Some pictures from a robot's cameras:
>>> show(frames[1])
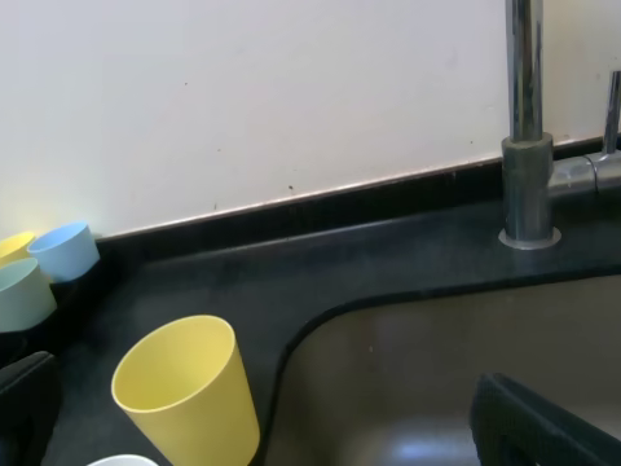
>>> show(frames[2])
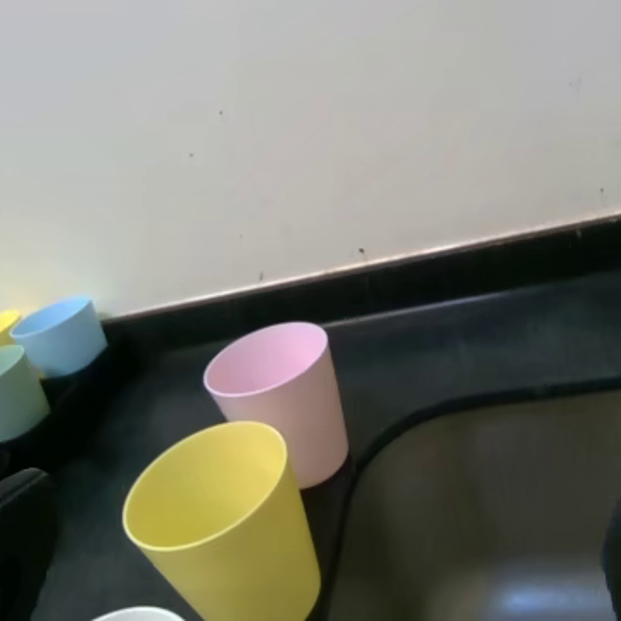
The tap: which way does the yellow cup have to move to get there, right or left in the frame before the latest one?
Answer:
right
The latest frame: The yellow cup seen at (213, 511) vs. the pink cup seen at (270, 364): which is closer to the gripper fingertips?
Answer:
the yellow cup
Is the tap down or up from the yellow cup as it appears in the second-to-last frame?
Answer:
up
